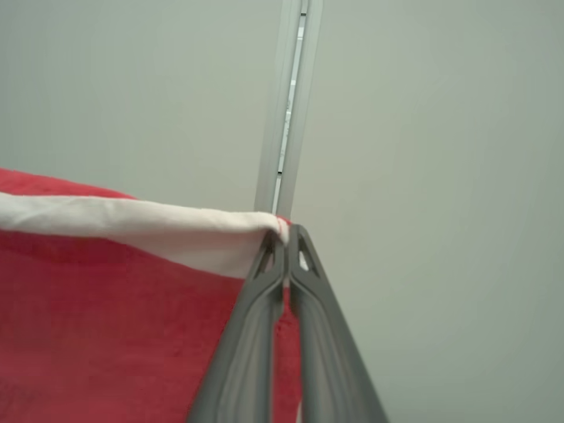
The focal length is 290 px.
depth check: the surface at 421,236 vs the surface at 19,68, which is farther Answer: the surface at 19,68
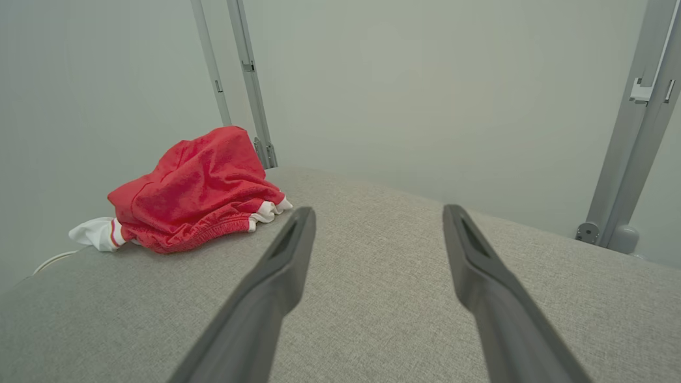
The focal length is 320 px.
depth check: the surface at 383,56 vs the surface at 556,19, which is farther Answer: the surface at 383,56
